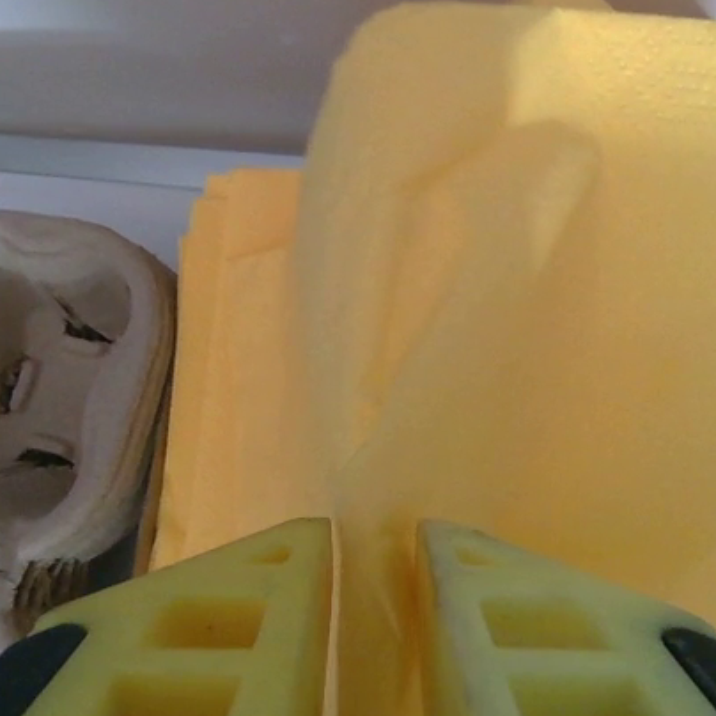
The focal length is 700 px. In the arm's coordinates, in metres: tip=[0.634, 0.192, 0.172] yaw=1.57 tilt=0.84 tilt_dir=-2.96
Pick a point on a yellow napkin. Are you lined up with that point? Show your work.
Yellow napkin: pixel (628, 147)
Going straight down, the gripper lands at: (377, 552)
Gap right in the picture ≈ 0.045 m
Gap up in the picture ≈ 0.072 m
Picture right, in the arm's axes = (cos(yaw), sin(yaw)) = (cos(1.57), sin(1.57)) = (0.001, 1.000)
Picture up, in the arm's axes = (-sin(yaw), cos(yaw)) = (-1.000, 0.001)
Move = gap right × picture right + gap up × picture up = 0.045 × (0.001, 1.000) + 0.072 × (-1.000, 0.001) = (-0.072, 0.045) m
New position = tip + move = (0.634, 0.192) + (-0.072, 0.045) = (0.562, 0.237) m
Length of the move = √((-0.072)² + 0.045²) = 0.085 m
Lined up (within 0.02 m)? 0.085 ≥ 0.02, so no
